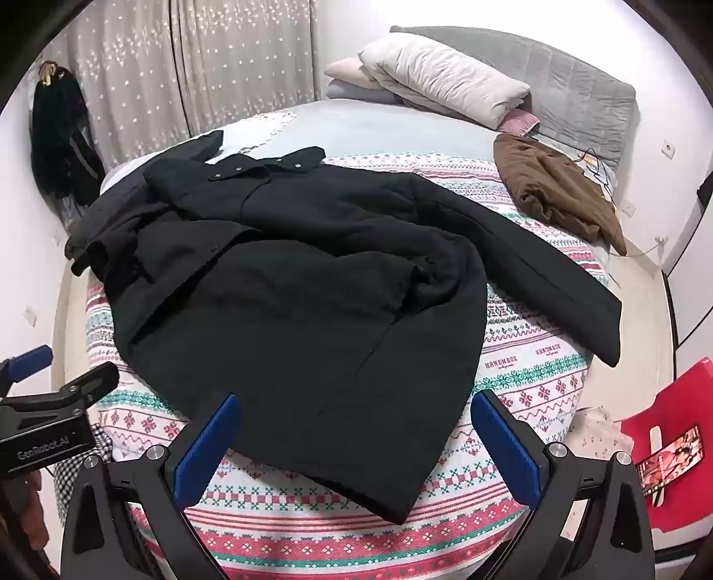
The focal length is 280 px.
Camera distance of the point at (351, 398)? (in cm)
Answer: Roughly 20.2 centimetres from the viewpoint.
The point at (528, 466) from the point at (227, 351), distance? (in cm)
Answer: It's about 24.1 centimetres.
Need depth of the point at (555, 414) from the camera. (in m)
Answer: 0.208 metres from the camera.
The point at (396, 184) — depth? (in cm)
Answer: Estimated at 38.9 centimetres.
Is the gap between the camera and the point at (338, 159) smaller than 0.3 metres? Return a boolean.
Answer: False
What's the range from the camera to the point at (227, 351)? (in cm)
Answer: Roughly 23.1 centimetres from the viewpoint.
